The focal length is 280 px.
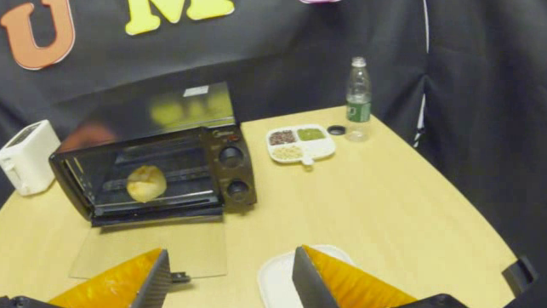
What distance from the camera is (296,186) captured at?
551 millimetres

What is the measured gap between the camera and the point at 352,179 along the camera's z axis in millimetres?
554

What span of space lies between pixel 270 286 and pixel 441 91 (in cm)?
100.7

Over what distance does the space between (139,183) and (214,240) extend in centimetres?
18.2

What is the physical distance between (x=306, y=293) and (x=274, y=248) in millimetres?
326

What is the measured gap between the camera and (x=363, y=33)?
86.8 cm

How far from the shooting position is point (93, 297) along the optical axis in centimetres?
7.8

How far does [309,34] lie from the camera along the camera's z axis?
836 mm

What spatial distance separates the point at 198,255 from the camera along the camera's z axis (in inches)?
16.37

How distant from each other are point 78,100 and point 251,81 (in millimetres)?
603

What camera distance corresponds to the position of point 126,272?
0.104 metres

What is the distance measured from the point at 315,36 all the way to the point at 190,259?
0.833 meters

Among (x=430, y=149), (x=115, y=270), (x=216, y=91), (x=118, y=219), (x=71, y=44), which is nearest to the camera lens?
(x=115, y=270)

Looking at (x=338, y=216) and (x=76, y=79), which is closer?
(x=338, y=216)

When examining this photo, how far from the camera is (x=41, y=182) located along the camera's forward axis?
1.780ft

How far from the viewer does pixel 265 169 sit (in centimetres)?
60.7

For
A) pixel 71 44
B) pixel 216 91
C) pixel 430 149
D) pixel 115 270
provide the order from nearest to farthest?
pixel 115 270
pixel 216 91
pixel 71 44
pixel 430 149

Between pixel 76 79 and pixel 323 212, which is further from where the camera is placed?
pixel 76 79

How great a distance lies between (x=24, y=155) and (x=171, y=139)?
19.42 inches

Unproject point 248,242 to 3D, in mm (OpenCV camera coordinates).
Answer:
(-38, 171, 438)

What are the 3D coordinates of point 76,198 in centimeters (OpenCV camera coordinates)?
(-36.9, 10.1, 41.3)

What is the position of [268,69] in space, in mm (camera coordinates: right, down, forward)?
(-10, -317, 866)

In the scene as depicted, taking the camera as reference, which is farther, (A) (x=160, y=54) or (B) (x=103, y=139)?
(A) (x=160, y=54)
